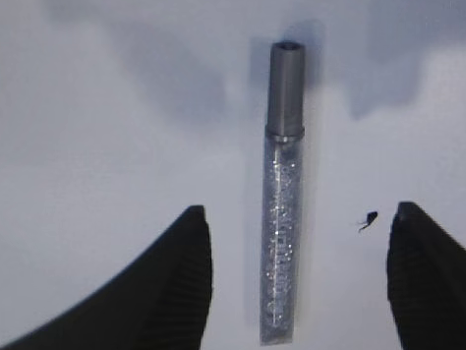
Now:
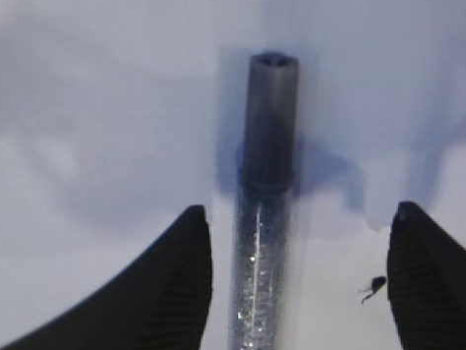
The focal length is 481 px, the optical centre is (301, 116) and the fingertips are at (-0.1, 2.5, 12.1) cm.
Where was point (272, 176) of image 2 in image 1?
[288, 131]
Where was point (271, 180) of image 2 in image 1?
[287, 134]
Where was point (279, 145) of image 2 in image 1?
[293, 107]
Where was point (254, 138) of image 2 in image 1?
[274, 101]
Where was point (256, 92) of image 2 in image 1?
[275, 69]
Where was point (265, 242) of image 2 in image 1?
[284, 178]
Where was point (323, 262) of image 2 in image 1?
[330, 200]
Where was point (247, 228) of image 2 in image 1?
[270, 168]
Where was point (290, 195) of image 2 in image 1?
[303, 145]
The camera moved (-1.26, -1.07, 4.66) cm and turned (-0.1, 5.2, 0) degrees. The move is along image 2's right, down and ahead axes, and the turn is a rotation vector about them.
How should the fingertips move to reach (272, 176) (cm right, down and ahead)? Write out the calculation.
Match in image 1: (288, 131)
Lens distortion: small
With the camera's turn undone = (288, 131) rotated by (0.1, -5.2, 0) degrees = (244, 130)
Disparity in y = 130 - 176 = -46 px
Pixels from centre = 130 - 116 = 14 px
Depth = (focal length × move down - pixels from centre × move ahead) / disparity = (481 × (-1.07) - 14 × 4.66) / (-46) = (-514.67 - 65.24) / (-46) = -579.91 / (-46) = 12.6 cm
Right of the camera = (x - centre x) × depth / focal length = (272 - 301) × 12.6 / 481 = -0.8 cm
Down from the camera = (y - centre y) × depth / focal length = (176 - 116) × 12.6 / 481 = 1.6 cm
From the fingertips = (right, down, depth) - fingertips = (-0.8, 1.6, 12.6) - (-0.1, 2.5, 12.1) = (-0.7, -0.9, 0.5) cm
Between the fingers? maybe
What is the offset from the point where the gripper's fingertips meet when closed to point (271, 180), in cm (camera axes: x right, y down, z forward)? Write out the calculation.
Match in image 1: (287, 134)
Lens distortion: small
With the camera's turn undone = (287, 134) rotated by (0.1, -5.2, 0) degrees = (243, 133)
Disparity in y = 133 - 180 = -47 px
Pixels from centre = 133 - 116 = 17 px
Depth = (focal length × move down - pixels from centre × move ahead) / disparity = (481 × (-1.07) - 17 × 4.66) / (-47) = (-514.67 - 79.22) / (-47) = -593.89 / (-47) = 12.6 cm
Right of the camera = (x - centre x) × depth / focal length = (271 - 301) × 12.6 / 481 = -0.8 cm
Down from the camera = (y - centre y) × depth / focal length = (180 - 116) × 12.6 / 481 = 1.7 cm
From the fingertips = (right, down, depth) - fingertips = (-0.8, 1.7, 12.6) - (-0.1, 2.5, 12.1) = (-0.7, -0.8, 0.5) cm
Between the fingers? maybe
